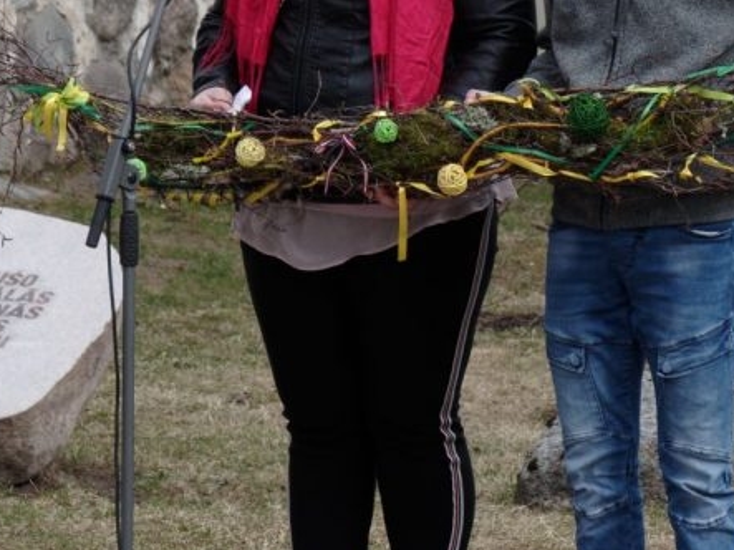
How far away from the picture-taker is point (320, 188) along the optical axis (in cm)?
756

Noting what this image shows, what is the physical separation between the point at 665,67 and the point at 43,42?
1109cm

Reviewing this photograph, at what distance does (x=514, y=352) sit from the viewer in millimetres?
15048

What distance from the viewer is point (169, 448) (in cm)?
1236

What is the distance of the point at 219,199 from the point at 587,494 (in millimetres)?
811

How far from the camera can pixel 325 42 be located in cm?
786

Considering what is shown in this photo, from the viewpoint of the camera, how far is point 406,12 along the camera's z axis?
25.4 feet

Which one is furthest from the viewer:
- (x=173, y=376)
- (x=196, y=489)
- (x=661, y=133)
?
(x=173, y=376)

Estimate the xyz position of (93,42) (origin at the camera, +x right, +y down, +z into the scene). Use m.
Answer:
(-1.15, -0.98, 19.11)

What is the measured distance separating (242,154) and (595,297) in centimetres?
66

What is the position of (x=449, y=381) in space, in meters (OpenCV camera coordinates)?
(0.14, 0.19, 7.89)

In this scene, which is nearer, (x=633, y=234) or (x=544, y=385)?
(x=633, y=234)

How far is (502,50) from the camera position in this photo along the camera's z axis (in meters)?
7.90

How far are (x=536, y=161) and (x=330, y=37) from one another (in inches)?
22.5

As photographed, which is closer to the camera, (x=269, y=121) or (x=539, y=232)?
(x=269, y=121)

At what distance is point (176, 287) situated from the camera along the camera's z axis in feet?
53.9

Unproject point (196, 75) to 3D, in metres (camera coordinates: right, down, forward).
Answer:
(-0.31, -0.36, 8.21)

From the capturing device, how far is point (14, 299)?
1192 cm

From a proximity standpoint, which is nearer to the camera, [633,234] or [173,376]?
[633,234]

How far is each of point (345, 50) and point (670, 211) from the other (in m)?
0.69

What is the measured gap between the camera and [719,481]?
763cm

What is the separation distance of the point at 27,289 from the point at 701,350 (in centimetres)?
465

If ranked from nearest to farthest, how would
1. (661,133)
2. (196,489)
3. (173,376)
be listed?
(661,133) → (196,489) → (173,376)
